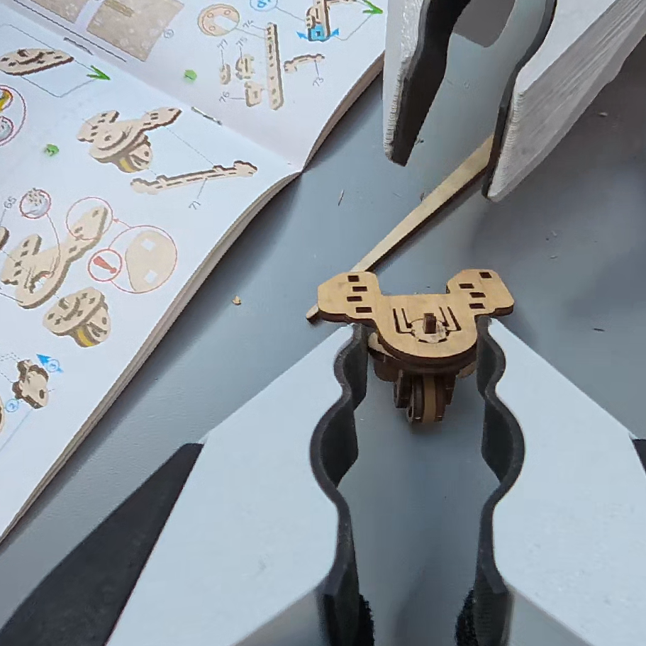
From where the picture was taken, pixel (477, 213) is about 7.5 inches away.
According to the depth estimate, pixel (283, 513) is 3.2 inches from the camera.
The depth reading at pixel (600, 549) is 2.6 inches.
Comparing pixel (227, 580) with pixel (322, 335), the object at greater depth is pixel (322, 335).
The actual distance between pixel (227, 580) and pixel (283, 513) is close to 0.5 inches.
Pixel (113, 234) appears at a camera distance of 7.7 inches.
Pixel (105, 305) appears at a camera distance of 7.4 inches.
